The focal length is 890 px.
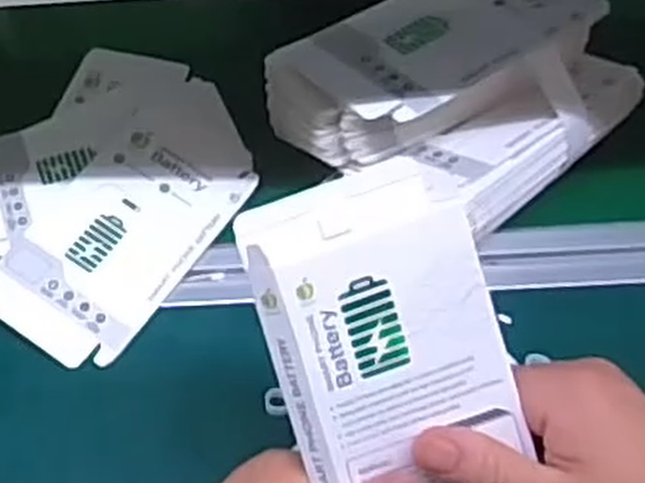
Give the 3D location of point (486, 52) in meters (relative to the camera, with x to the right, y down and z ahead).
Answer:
(0.086, -0.102, 0.497)

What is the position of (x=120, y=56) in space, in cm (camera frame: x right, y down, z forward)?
(-14.2, -13.1, 61.2)

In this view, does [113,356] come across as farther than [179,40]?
No

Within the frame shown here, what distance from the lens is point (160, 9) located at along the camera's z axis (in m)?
0.578

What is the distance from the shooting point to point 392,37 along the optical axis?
0.510 m

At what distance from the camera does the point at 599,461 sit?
0.345 metres

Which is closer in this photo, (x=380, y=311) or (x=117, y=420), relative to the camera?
(x=380, y=311)

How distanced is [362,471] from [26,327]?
20.9cm

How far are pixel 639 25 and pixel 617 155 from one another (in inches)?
4.15

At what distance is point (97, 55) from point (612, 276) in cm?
35.9

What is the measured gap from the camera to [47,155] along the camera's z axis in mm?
522

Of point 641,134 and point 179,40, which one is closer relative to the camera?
point 179,40

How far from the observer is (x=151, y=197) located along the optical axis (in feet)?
1.682

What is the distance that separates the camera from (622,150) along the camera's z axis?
29.88 inches

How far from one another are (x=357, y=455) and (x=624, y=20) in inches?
19.60

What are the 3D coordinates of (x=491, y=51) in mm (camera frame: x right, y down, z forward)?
(89, -103, 499)

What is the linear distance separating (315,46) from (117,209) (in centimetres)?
14.8

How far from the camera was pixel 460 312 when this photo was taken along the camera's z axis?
0.353 meters

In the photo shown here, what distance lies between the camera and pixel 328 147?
0.496 m

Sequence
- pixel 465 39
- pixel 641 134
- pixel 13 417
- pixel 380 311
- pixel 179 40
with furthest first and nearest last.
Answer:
pixel 641 134
pixel 179 40
pixel 465 39
pixel 13 417
pixel 380 311

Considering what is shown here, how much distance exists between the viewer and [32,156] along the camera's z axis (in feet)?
1.708

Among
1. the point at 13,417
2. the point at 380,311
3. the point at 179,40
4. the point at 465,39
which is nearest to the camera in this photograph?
the point at 380,311

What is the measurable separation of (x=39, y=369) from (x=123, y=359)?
0.044 m
